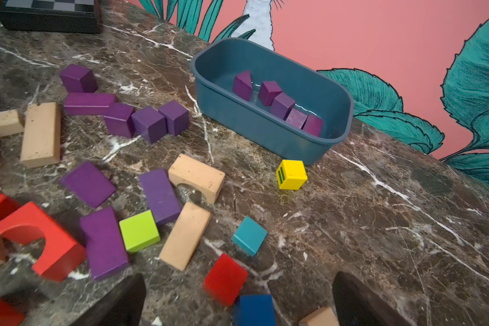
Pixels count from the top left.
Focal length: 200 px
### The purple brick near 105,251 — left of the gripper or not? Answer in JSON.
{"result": true}

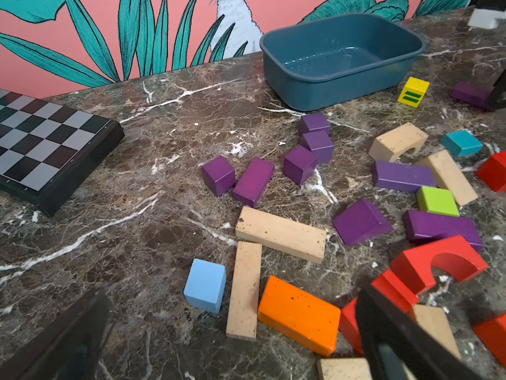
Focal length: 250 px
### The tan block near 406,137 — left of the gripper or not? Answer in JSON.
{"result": false}

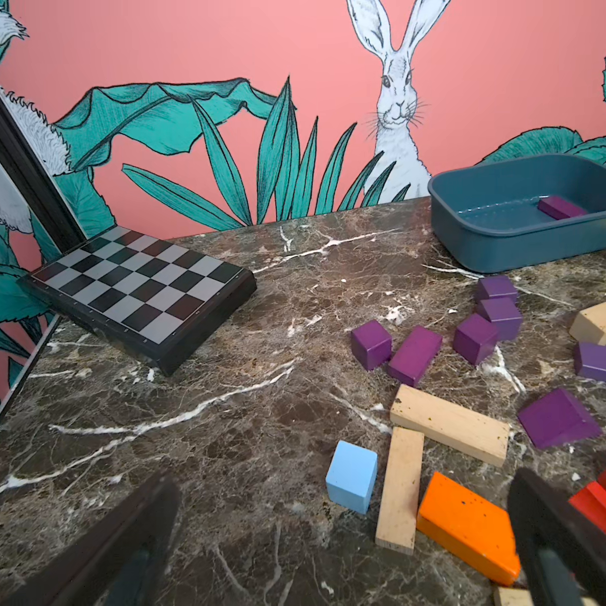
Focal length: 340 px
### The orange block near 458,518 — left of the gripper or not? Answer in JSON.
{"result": false}

